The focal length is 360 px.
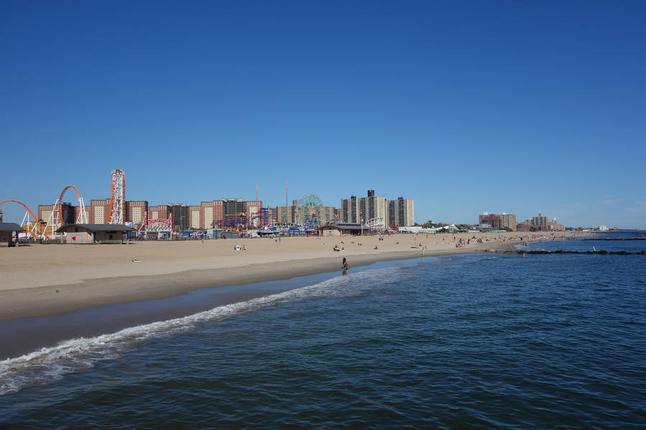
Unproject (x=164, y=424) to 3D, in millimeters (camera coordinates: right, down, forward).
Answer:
(-3559, 4721, 8062)

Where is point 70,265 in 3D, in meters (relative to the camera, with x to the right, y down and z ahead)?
(-21.03, 4.22, 29.89)

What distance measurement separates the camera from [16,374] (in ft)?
33.3

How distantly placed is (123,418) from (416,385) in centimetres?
758

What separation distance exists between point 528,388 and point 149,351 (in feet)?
39.9

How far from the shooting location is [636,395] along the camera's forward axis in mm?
9961

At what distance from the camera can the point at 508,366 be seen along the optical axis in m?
12.0

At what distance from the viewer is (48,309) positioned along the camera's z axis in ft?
54.0

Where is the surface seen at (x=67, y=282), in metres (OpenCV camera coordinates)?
(-15.86, 4.16, 22.22)

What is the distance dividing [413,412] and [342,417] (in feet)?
5.84

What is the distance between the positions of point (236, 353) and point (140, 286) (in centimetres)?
1371

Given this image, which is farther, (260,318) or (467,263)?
(467,263)

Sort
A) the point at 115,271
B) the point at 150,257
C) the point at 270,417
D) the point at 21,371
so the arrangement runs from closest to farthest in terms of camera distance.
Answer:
the point at 270,417
the point at 21,371
the point at 115,271
the point at 150,257

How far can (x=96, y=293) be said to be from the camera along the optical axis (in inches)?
794

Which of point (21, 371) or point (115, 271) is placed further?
point (115, 271)

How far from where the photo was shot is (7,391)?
9219 millimetres

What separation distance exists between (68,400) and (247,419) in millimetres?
4635

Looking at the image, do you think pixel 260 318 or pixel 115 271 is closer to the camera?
pixel 260 318

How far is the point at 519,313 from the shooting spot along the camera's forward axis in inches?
775

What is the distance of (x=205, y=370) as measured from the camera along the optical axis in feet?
36.1

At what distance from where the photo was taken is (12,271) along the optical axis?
24797 millimetres

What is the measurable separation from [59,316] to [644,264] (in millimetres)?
66580

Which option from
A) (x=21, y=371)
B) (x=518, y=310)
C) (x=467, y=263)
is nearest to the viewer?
(x=21, y=371)
